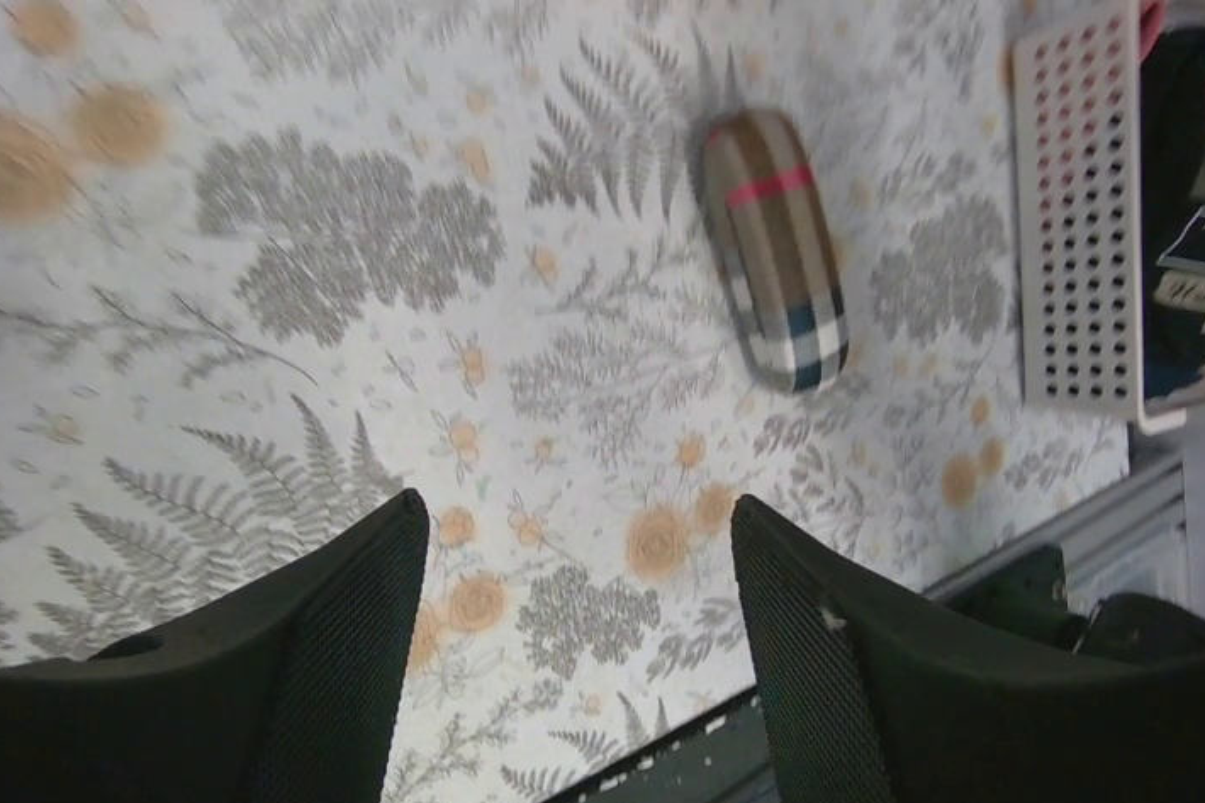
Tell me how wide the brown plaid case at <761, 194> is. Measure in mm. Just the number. 61
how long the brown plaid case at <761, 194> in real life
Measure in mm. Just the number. 152
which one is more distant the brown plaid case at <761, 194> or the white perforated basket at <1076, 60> white perforated basket
